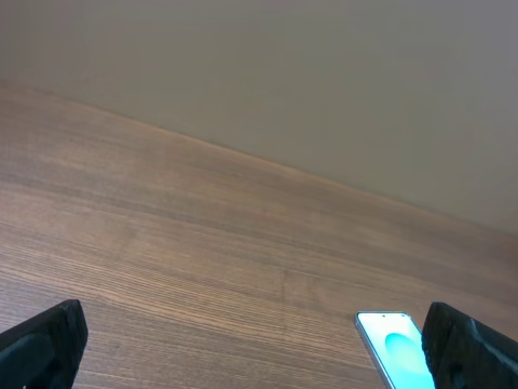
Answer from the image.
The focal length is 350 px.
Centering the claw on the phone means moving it 13.1 cm right and 20.5 cm down.
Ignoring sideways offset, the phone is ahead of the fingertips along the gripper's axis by 18.1 cm.
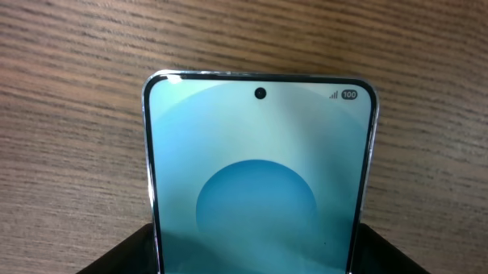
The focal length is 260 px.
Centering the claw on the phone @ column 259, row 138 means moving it 0.1 cm right and 4.0 cm up.
